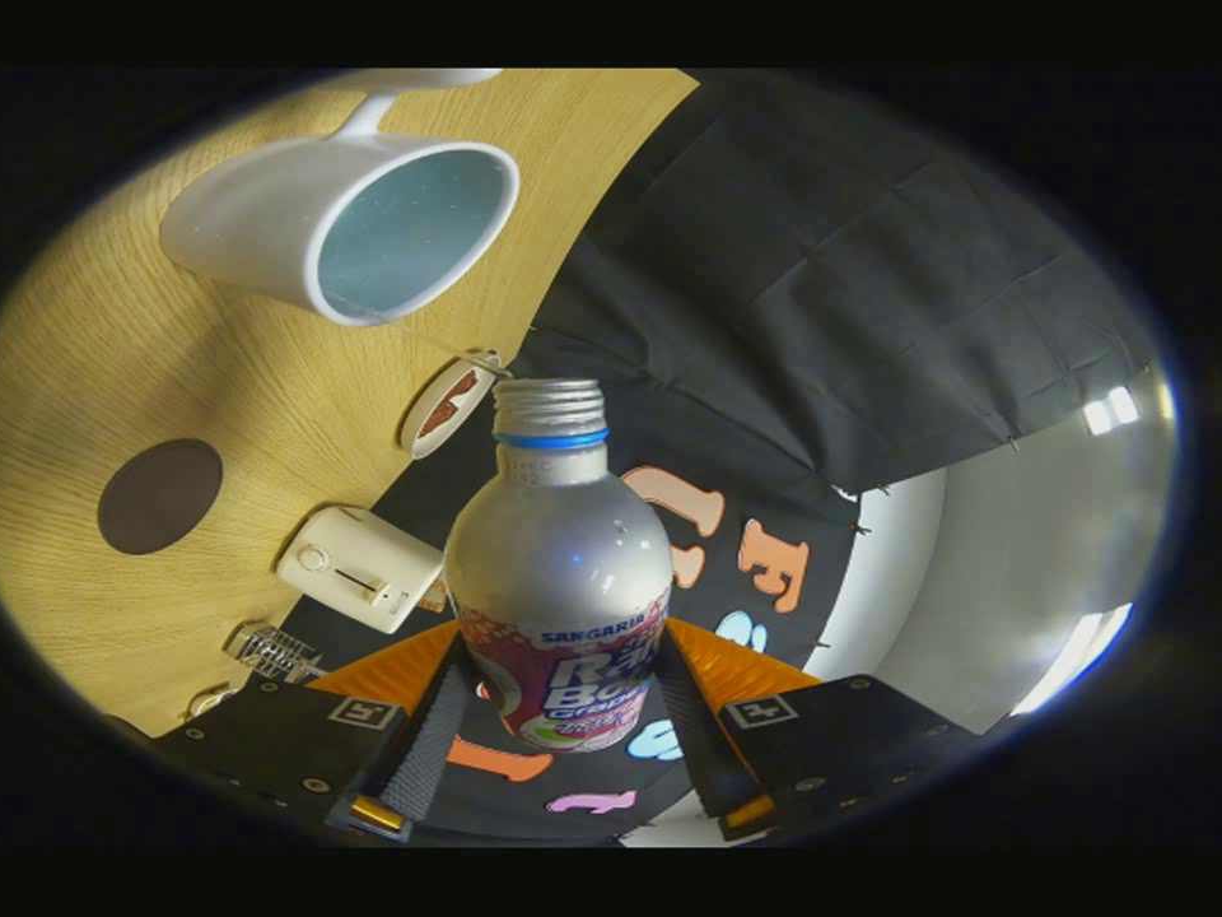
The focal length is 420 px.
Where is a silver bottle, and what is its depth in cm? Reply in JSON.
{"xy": [556, 545], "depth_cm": 9.3}
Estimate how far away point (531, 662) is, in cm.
10.0
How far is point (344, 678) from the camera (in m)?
0.093
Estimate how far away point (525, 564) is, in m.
0.093
